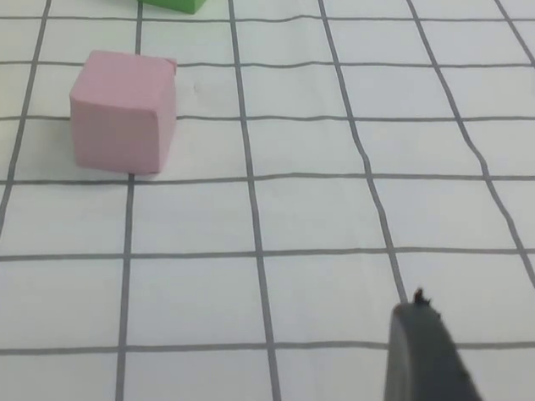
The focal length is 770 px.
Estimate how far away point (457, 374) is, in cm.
9.2
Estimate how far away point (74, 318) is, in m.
0.255
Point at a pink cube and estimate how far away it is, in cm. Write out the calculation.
Pixel: (125, 85)
Opposite edges: (116, 171), (128, 54)
Apparent span = sqrt((128 - 116)^2 + (171 - 54)^2) = 118 px
True span: about 4.6 cm
Depth = focal length * true span / apparent span = 770 * 4.6 / 118 = 30.0 cm
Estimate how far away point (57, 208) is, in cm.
29.2
